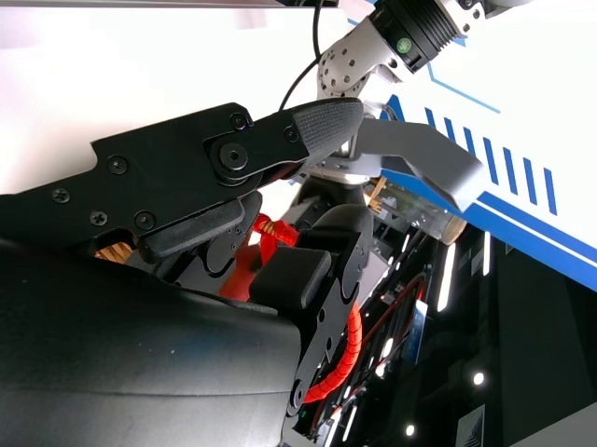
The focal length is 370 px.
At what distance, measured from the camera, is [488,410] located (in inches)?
119.18

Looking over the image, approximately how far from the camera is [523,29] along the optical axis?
782 mm

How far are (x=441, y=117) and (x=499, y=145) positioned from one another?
185mm

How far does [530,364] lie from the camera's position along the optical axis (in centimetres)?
294.8

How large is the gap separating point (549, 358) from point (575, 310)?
17.40 inches

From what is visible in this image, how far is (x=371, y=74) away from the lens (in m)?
0.31

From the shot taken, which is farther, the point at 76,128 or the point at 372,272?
the point at 372,272

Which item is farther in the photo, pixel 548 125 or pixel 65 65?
pixel 548 125

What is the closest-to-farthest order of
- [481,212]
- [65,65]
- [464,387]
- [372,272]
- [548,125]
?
[65,65]
[548,125]
[481,212]
[372,272]
[464,387]

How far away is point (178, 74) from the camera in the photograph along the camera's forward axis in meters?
0.30

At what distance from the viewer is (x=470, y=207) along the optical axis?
1.22 m

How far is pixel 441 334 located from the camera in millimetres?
4293

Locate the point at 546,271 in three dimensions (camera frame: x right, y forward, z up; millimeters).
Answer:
(2318, 3446, -431)

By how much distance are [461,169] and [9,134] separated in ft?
0.88

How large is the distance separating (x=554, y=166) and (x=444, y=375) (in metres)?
3.38

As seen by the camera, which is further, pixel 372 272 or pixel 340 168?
pixel 372 272

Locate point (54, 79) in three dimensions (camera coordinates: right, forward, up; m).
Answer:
(-0.137, 0.203, 0.082)

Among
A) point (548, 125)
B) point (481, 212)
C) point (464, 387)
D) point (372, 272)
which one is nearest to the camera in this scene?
point (548, 125)

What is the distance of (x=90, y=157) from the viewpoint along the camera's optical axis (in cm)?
25.5

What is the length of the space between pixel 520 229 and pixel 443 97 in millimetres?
497

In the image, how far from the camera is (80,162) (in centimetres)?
24.9

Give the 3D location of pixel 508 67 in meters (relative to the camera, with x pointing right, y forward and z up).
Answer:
(0.501, 0.878, 0.383)

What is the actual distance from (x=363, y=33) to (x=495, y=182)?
1.00 meters
